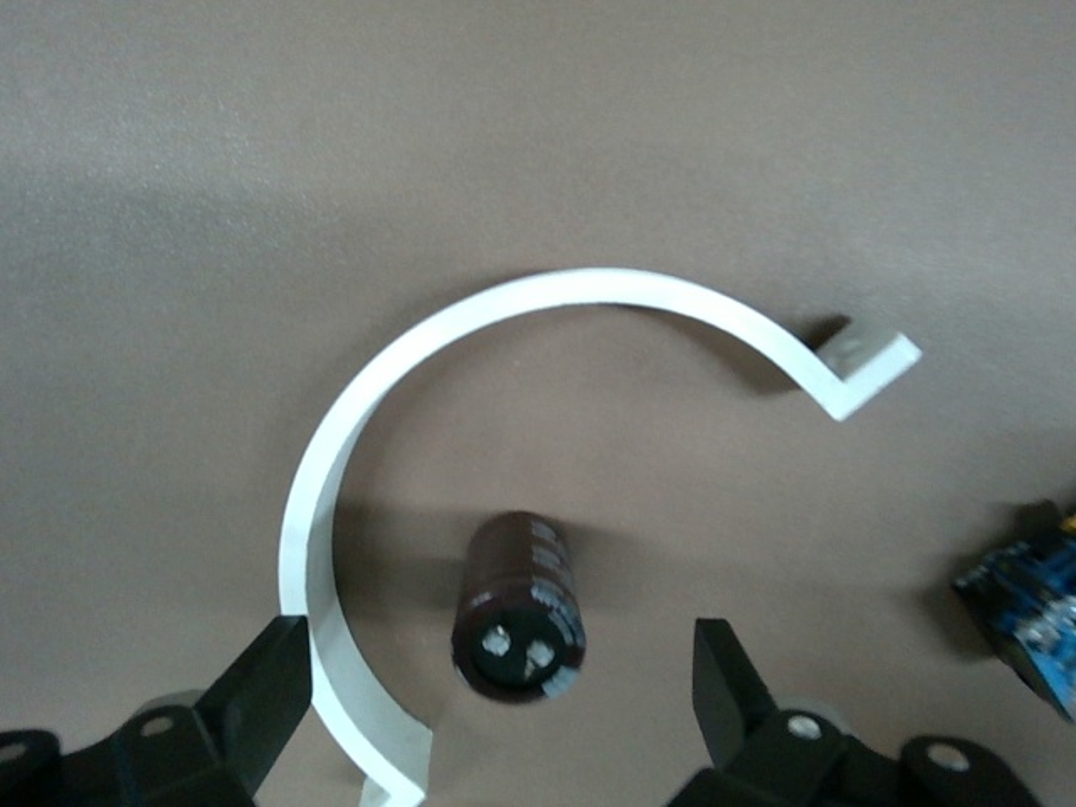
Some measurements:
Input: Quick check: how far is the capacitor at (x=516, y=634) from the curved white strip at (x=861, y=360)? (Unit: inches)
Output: 4.0 inches.
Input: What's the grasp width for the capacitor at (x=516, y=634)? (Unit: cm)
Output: 2.7 centimetres.
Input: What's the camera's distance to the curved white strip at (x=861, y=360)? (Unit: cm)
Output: 15.4 centimetres.
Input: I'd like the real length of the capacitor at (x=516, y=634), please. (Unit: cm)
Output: 5.0 centimetres.
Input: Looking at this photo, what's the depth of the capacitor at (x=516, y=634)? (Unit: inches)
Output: 5.7 inches.
